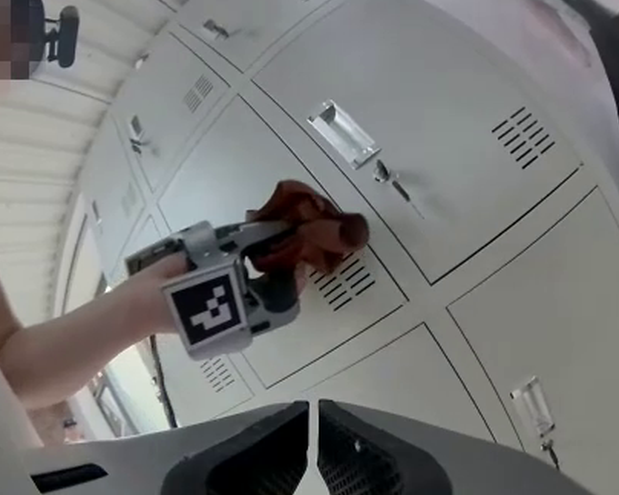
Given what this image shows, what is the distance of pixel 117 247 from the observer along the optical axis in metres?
0.484

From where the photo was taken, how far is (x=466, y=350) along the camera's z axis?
22.4cm

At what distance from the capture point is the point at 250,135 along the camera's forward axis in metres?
0.343

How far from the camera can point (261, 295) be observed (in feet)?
0.747

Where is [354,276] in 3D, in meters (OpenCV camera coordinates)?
(0.055, 0.035, 0.278)

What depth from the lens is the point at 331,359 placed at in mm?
282

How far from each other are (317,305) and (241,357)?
0.530 ft

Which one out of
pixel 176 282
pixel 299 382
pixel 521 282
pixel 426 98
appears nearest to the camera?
pixel 176 282

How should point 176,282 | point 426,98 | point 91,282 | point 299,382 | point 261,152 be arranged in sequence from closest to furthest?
point 176,282 → point 426,98 → point 299,382 → point 261,152 → point 91,282

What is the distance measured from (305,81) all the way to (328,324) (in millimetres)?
344

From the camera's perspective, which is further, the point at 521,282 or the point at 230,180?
the point at 230,180

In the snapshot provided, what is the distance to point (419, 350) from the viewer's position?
0.244 metres

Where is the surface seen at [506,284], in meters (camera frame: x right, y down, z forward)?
(0.223, 0.033, 0.214)

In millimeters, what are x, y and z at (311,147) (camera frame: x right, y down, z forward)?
(3, -133, 306)

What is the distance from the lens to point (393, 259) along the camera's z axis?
26.3 centimetres

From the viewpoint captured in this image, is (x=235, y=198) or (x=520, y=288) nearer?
(x=520, y=288)

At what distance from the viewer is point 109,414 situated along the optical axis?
2.092 m

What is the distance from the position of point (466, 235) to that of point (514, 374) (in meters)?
0.181

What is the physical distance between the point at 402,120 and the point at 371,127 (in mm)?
38

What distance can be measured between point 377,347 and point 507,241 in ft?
0.650

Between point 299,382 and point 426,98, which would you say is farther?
point 299,382

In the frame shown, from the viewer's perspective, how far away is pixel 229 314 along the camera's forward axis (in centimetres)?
16.3

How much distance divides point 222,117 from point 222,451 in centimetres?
44.2
